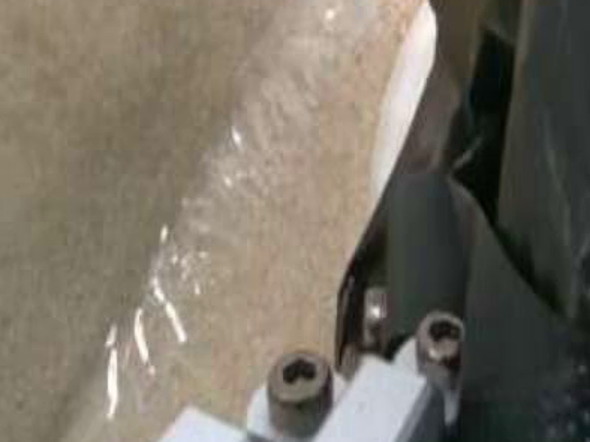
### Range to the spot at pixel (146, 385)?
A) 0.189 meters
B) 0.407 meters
B)

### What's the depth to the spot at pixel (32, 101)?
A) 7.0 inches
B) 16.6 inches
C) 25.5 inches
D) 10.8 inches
B)

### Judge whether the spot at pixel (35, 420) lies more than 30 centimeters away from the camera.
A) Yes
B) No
A)

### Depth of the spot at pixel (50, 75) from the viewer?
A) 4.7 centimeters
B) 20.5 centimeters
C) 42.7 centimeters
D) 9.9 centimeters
C)

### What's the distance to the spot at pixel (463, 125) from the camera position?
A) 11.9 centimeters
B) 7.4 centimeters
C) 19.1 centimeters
A)

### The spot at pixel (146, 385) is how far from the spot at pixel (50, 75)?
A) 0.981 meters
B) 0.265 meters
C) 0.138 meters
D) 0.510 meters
C)

